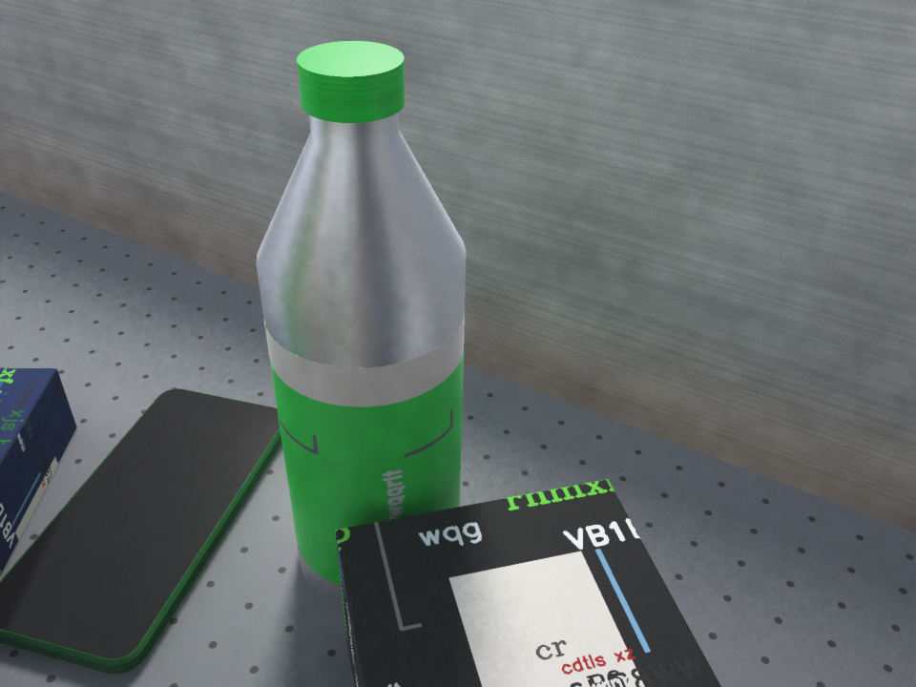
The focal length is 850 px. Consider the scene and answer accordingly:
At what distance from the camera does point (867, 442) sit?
1.456 ft

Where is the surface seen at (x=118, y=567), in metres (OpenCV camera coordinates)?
(-0.137, 0.091, 0.345)

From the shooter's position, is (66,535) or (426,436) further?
(66,535)

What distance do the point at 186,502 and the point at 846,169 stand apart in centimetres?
32.6

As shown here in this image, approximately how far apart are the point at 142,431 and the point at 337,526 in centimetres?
14.8

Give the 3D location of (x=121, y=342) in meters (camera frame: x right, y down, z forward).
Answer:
(-0.189, -0.001, 0.479)

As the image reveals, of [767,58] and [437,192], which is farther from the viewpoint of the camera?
[437,192]

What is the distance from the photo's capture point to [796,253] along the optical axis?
41.0cm

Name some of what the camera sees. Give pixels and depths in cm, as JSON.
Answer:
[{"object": "phone", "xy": [137, 531], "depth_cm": 36.0}]

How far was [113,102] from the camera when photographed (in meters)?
0.612

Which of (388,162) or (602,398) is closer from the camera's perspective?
(388,162)

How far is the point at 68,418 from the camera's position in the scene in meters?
0.412

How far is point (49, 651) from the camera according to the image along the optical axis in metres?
0.318

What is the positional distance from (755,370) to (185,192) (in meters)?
0.414

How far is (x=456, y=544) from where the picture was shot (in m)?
0.284

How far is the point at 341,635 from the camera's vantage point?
331 millimetres

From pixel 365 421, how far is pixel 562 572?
0.080 m

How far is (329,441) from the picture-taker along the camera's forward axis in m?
0.285
